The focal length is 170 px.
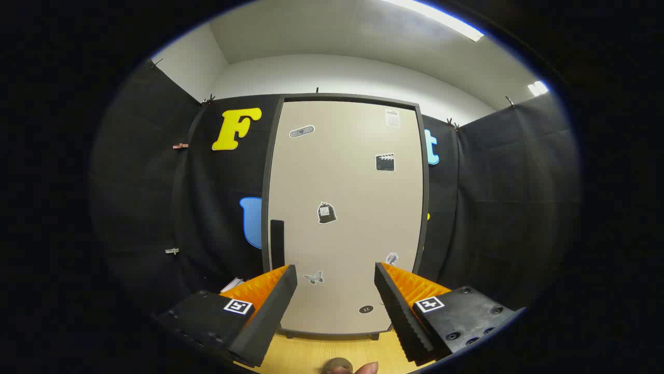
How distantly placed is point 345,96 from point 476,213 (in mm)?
1057

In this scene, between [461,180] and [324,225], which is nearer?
[324,225]

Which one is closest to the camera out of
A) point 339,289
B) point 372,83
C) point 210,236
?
point 339,289

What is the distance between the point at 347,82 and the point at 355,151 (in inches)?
39.13

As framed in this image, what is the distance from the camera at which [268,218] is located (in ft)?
1.234

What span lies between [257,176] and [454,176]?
1254mm

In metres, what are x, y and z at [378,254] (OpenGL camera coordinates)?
(0.100, -0.163, -0.365)

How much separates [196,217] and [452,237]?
1.654 meters

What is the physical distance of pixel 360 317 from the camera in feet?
1.214

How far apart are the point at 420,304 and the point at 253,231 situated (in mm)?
880

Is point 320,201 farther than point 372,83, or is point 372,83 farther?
point 372,83

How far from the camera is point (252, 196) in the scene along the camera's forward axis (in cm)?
84.8

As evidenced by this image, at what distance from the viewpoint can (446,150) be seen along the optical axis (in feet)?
3.180

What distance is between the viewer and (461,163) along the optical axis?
0.947 metres

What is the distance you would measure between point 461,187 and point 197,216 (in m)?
1.698

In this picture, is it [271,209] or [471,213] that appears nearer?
[271,209]

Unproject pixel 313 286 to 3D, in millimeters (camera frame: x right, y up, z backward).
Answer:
(-56, -270, -368)

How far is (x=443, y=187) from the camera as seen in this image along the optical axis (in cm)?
96.2

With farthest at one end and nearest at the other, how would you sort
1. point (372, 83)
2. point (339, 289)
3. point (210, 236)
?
point (372, 83), point (210, 236), point (339, 289)

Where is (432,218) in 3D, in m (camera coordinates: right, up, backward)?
(0.624, -0.185, -0.955)

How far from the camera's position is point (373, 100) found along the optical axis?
1.255ft

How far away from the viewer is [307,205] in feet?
1.231

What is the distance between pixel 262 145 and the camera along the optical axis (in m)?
0.873
